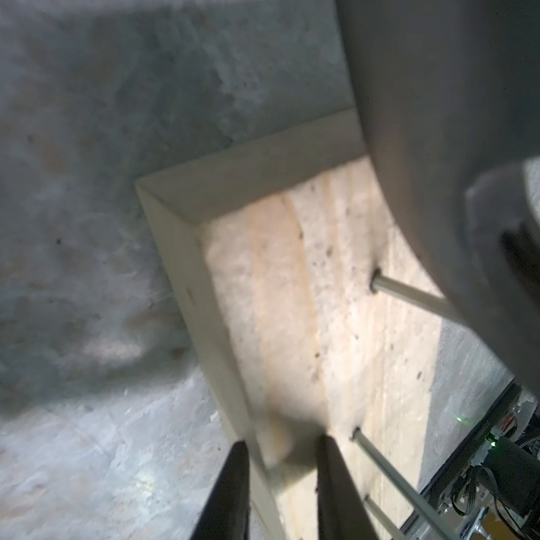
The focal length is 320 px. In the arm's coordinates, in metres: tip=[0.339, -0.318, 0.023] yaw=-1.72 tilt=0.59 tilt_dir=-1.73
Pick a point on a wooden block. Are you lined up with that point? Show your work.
Wooden block: at (274, 229)
Going straight down, the gripper lands at: (279, 449)
Offset right in the picture ~ -0.006 m
Offset up in the picture ~ 0.069 m
Picture right, in the arm's axes = (cos(yaw), sin(yaw)) = (cos(-1.72), sin(-1.72)) = (-0.149, -0.989)
Picture up, in the arm's axes = (-sin(yaw), cos(yaw)) = (0.989, -0.149)
Move = offset right * picture right + offset up * picture up = -0.006 * (-0.149, -0.989) + 0.069 * (0.989, -0.149) = (0.069, -0.004) m
Goal = tip + move = (0.339, -0.318) + (0.069, -0.004) = (0.408, -0.322) m
Length of the move = sqrt(0.069**2 + (-0.004)**2) = 0.069 m
Lined up (within 0.02 m)? 0.069 >= 0.02, so no
